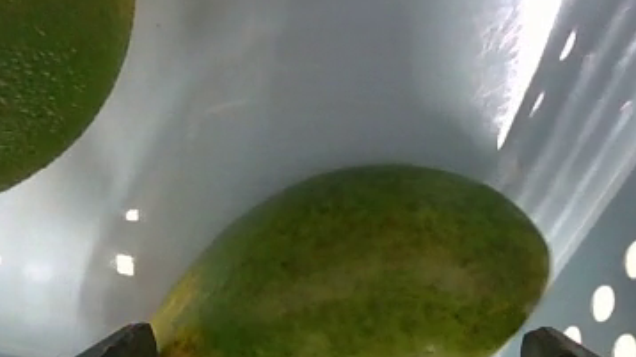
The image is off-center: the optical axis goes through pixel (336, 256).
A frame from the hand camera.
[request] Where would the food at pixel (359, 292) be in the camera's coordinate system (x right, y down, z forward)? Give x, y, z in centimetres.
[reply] (0.5, 0.7, 13.9)
